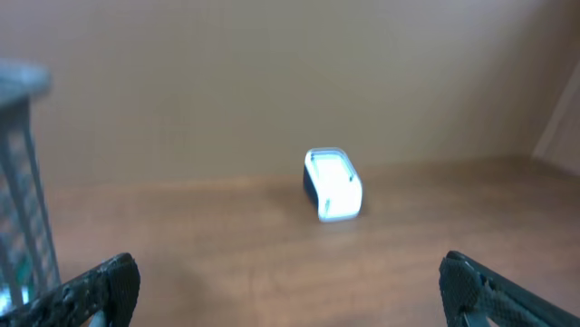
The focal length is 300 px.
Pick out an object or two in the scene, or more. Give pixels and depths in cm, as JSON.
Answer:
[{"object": "basket", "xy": [22, 182], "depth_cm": 24.6}, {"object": "scanner", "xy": [333, 184], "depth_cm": 54.6}]

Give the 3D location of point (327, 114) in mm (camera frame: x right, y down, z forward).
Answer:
(81, -111, 669)

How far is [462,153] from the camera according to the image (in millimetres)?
843

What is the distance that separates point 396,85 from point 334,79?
6.23 inches

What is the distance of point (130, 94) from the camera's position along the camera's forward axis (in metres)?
0.539

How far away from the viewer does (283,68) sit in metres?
0.592

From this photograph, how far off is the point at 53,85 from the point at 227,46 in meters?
0.305

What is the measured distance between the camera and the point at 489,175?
763 mm

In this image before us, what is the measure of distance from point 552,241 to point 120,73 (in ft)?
2.764

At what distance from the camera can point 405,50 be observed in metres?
0.646

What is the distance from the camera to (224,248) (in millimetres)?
469

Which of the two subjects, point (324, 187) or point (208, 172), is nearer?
point (324, 187)

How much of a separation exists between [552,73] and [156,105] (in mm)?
1006

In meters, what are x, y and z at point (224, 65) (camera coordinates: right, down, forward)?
(-0.128, -0.187, 0.559)

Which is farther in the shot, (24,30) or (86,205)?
(86,205)

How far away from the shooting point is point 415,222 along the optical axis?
56.0 centimetres

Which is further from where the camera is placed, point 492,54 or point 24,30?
point 492,54

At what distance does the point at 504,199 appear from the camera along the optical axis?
66.3cm
